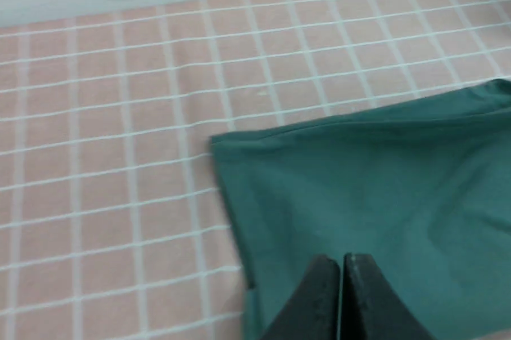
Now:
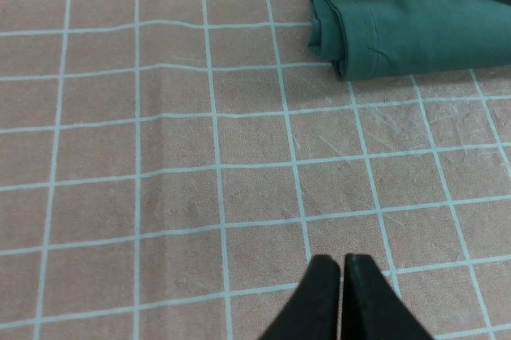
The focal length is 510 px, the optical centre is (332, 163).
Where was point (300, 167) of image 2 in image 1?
out of view
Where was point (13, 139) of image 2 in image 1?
out of view
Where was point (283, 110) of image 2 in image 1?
out of view
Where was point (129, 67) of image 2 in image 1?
out of view
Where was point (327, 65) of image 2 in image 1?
out of view
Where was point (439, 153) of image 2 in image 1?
out of view
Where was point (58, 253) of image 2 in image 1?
out of view
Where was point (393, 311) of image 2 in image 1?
on the gripper
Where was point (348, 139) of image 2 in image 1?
out of view
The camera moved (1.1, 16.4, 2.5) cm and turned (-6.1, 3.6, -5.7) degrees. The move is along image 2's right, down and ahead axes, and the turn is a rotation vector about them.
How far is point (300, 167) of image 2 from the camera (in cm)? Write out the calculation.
Match in image 1: out of view, so can't triangulate
Depth by eye ≈ 32.8 cm
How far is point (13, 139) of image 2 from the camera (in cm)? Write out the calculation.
Match in image 1: out of view, so can't triangulate
Depth by eye ≈ 31.1 cm
